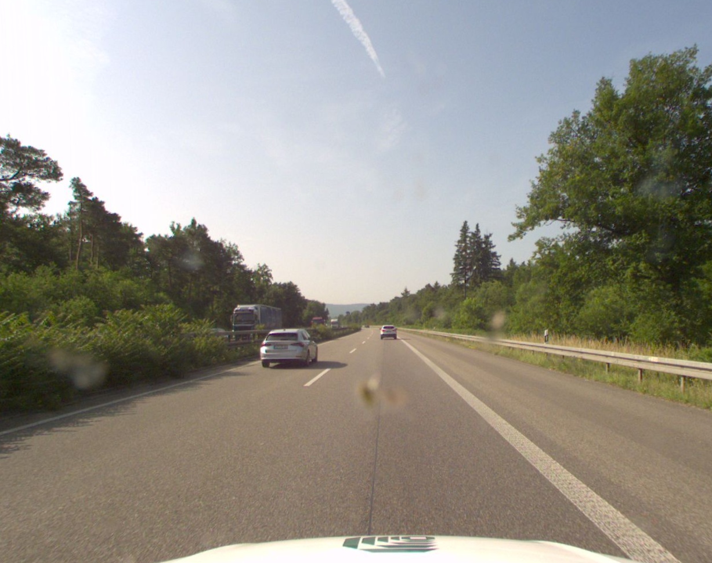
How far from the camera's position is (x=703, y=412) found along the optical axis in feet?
30.5

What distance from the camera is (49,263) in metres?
77.6

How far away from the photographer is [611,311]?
47360mm

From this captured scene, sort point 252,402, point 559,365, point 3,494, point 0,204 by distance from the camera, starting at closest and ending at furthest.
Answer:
1. point 3,494
2. point 252,402
3. point 559,365
4. point 0,204

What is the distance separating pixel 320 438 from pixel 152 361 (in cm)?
984

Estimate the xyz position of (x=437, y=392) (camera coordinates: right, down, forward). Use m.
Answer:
(1.90, 2.56, 12.80)

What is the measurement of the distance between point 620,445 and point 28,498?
21.6ft

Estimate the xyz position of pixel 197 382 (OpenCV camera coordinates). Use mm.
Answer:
(-4507, 2904, 16147)

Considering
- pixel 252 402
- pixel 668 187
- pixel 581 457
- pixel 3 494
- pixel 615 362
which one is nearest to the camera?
pixel 3 494

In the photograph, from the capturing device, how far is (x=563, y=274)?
1312 inches

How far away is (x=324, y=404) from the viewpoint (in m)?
11.0

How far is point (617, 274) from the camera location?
103 feet

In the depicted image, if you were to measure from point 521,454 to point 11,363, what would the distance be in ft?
28.0

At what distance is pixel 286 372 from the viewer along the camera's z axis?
62.9ft

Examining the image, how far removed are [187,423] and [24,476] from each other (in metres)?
3.19

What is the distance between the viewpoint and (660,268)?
104 ft

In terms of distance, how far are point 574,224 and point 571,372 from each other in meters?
15.2

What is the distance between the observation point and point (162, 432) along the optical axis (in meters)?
8.34

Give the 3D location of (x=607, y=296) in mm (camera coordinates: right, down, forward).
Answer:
(22138, 1368, 48511)

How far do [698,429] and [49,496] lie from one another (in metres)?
8.16

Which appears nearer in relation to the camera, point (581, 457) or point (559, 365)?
point (581, 457)

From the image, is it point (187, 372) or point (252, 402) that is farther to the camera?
point (187, 372)

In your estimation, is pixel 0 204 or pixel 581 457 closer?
pixel 581 457
